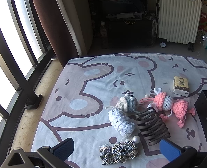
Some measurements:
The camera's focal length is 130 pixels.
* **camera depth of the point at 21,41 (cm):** 48.6
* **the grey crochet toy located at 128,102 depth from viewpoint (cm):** 33.1
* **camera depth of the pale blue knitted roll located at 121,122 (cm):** 29.4
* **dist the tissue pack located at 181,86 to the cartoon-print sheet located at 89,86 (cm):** 32.0
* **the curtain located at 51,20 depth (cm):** 47.4
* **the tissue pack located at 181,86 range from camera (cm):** 37.6
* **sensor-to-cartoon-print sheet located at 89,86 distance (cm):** 47.3
